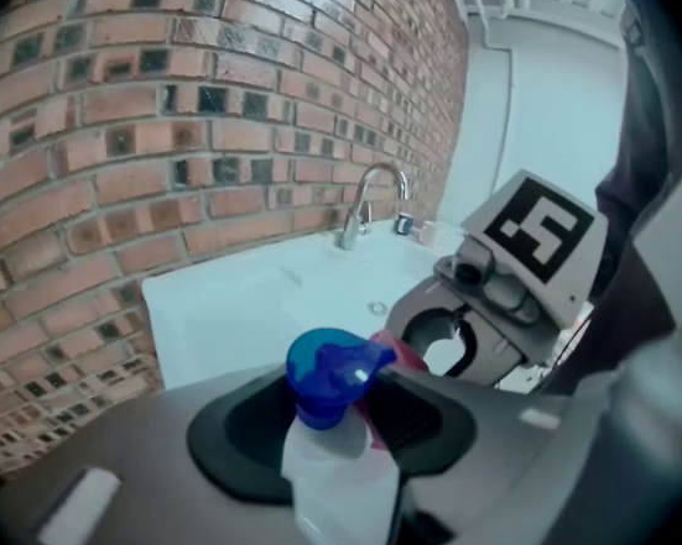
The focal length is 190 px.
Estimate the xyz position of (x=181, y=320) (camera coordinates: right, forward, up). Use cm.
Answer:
(-24.1, 22.1, -7.3)

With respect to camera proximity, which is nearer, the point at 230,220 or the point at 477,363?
the point at 477,363

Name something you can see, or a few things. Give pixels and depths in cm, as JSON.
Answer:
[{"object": "cloth", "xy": [409, 352], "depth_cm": 12.0}]

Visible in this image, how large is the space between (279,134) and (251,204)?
6.14 inches

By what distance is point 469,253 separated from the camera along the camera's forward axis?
10.8 cm

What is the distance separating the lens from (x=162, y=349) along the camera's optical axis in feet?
0.58

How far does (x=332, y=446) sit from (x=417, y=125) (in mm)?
1076

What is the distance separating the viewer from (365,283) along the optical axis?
0.45 m

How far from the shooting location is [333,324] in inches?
12.73

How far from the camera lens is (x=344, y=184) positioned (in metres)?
0.53

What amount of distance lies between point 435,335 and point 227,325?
276 mm

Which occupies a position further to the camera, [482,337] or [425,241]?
[425,241]

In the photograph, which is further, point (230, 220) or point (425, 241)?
point (425, 241)

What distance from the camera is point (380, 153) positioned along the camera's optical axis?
591 millimetres

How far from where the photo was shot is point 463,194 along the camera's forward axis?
1.40 meters

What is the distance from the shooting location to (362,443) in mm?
162

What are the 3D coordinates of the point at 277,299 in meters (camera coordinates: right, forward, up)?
(-0.115, 0.325, -0.050)

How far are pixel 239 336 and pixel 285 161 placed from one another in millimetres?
356
